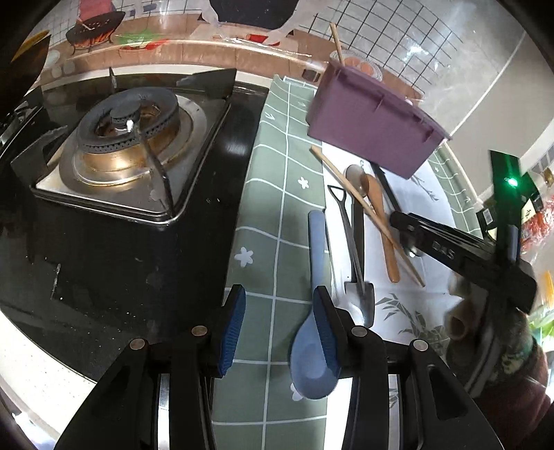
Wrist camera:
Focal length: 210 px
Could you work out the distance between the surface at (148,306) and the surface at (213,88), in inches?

9.6 inches.

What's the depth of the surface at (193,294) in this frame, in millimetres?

129 millimetres.

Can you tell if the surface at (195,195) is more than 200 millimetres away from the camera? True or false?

False.

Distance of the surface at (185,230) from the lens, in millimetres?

148 millimetres.

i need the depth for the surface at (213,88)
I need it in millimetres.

209 millimetres.

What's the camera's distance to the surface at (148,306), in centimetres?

11.5 centimetres.

